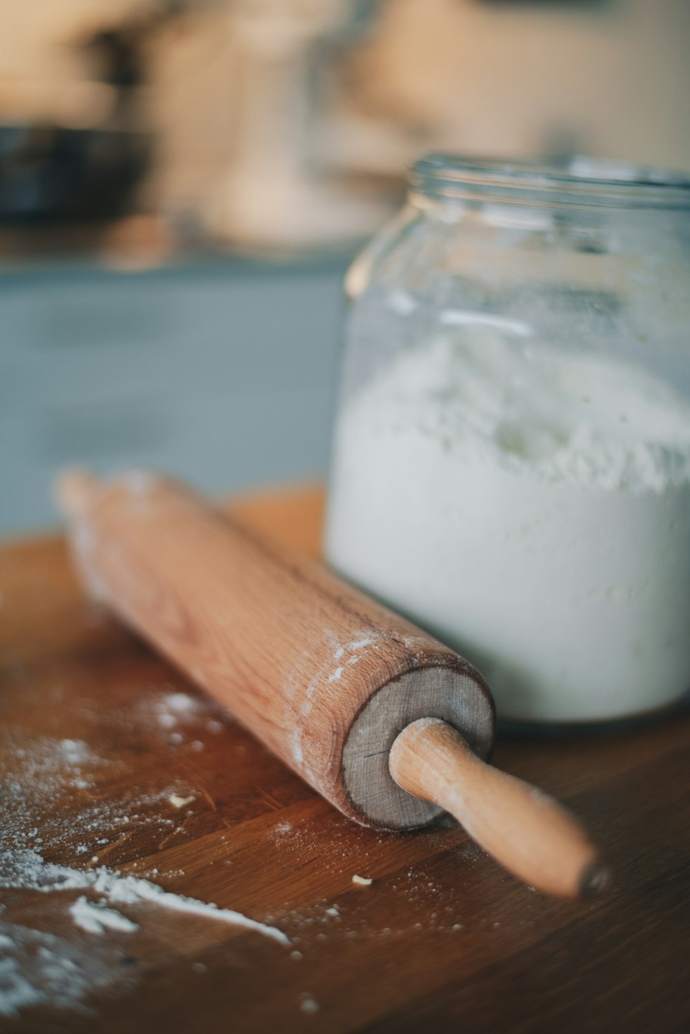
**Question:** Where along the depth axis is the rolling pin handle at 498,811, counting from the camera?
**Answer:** 43.3 cm

